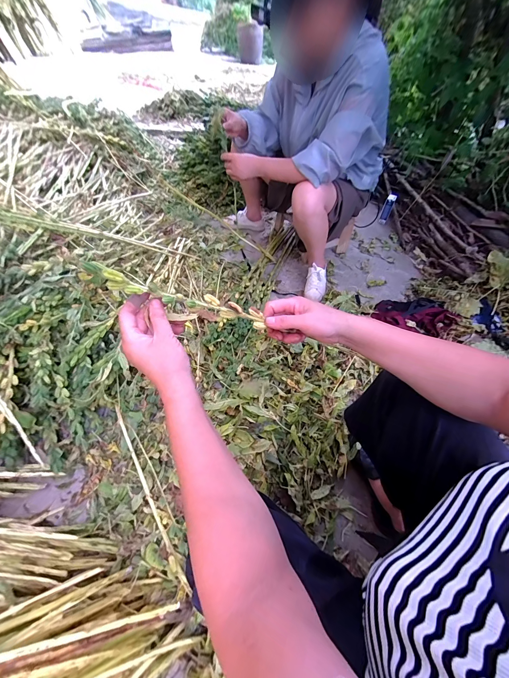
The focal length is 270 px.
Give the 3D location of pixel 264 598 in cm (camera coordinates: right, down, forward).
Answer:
(0.8, 21.3, 21.9)

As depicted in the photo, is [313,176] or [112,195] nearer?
[313,176]

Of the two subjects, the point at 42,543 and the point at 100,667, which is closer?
the point at 100,667

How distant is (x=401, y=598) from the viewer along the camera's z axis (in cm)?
20.4

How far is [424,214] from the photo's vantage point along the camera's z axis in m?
1.215

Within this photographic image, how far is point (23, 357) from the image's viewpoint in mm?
673

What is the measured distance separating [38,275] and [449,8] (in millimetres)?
1943

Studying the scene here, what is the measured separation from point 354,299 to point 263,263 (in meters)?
0.388

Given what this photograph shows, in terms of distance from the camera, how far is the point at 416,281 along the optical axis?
3.563ft

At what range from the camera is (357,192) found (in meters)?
0.934

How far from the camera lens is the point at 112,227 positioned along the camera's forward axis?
43.56 inches

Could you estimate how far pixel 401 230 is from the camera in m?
1.282

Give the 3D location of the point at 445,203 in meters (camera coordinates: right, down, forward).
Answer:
(0.842, -0.598, 1.176)

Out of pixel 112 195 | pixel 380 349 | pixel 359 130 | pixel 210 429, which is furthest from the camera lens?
pixel 112 195

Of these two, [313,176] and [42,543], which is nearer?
[42,543]

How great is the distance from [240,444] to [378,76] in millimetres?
978

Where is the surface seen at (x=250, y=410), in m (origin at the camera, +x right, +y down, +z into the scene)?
(-0.010, 0.189, 0.708)

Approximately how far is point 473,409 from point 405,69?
1657mm

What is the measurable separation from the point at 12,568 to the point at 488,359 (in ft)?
2.636

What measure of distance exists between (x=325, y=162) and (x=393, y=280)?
22.58 inches

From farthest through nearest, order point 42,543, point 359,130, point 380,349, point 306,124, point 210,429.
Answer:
point 306,124 → point 359,130 → point 42,543 → point 380,349 → point 210,429

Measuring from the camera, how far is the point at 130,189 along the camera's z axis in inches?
53.72

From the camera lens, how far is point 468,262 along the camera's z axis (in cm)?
100.2
